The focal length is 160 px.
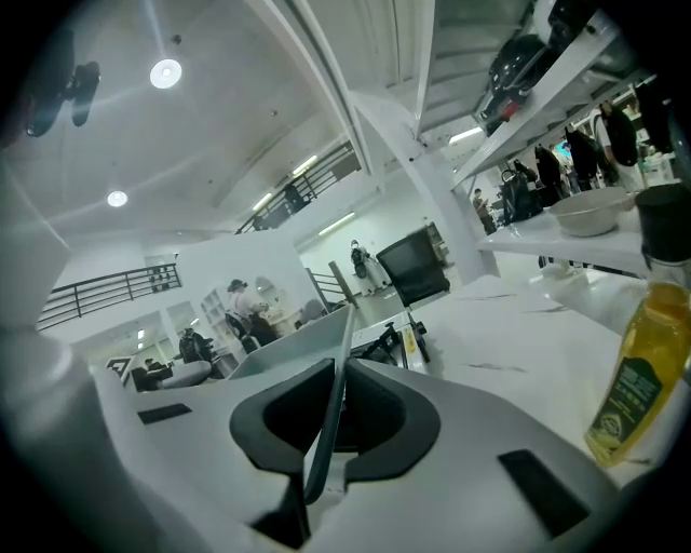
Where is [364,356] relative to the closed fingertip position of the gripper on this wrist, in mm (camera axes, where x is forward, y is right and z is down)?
(173, 43, 95)

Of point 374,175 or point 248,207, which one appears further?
point 248,207

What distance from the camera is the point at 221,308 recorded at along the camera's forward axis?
9.604ft

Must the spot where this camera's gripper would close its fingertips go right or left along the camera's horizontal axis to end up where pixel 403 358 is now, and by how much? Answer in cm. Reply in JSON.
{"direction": "right", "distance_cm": 10.2}

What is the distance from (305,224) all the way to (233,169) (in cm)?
370.4

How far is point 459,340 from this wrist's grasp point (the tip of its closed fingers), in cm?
31.5

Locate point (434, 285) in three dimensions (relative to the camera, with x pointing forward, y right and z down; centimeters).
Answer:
(138.0, 82.1, 8.5)

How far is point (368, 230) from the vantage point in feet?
14.946

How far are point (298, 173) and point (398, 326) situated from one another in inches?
303.27

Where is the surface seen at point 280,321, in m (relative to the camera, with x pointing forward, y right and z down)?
(2.344, -0.978, 0.684)

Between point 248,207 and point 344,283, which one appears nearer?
point 344,283

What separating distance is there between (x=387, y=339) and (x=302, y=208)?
4325 millimetres

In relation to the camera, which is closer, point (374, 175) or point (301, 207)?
point (374, 175)

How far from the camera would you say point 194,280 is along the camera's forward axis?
2966mm

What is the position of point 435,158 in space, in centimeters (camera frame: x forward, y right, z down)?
(91.5, 64.2, -83.3)

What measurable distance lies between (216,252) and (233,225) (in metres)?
4.352

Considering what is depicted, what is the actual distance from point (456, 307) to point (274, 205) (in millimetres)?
5070

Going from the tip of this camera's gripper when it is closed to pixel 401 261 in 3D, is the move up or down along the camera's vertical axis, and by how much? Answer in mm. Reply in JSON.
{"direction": "up", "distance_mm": 183}

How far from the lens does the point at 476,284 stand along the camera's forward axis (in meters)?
0.441

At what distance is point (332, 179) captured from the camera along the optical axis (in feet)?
12.837

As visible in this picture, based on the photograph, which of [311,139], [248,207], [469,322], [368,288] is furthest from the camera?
[248,207]

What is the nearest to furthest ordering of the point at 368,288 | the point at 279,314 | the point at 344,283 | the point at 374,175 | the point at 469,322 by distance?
the point at 469,322 < the point at 279,314 < the point at 374,175 < the point at 344,283 < the point at 368,288

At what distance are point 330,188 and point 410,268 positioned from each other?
3311mm

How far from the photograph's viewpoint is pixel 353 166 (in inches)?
145.05

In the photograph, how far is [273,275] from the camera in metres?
2.650

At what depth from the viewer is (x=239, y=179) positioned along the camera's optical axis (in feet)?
16.928

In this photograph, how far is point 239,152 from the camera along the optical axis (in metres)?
4.049
